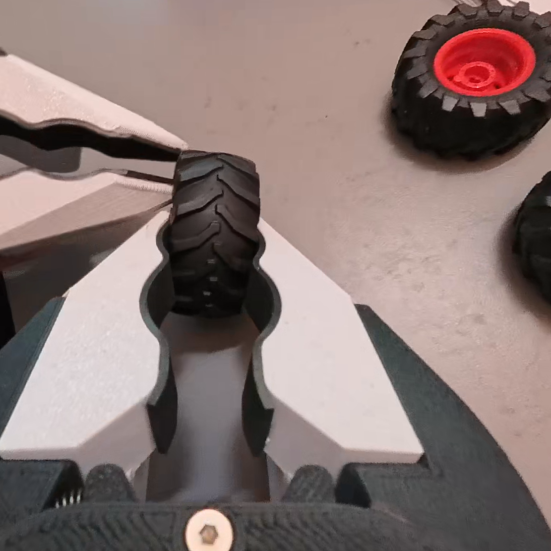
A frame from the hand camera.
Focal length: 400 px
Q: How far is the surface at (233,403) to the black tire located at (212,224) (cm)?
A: approx. 7.1 cm
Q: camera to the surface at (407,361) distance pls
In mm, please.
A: approx. 85 mm
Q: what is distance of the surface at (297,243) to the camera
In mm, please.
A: approx. 164 mm
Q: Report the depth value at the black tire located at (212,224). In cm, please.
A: approx. 11.1 cm
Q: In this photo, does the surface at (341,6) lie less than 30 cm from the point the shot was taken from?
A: yep
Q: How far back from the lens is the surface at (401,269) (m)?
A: approx. 0.156 m
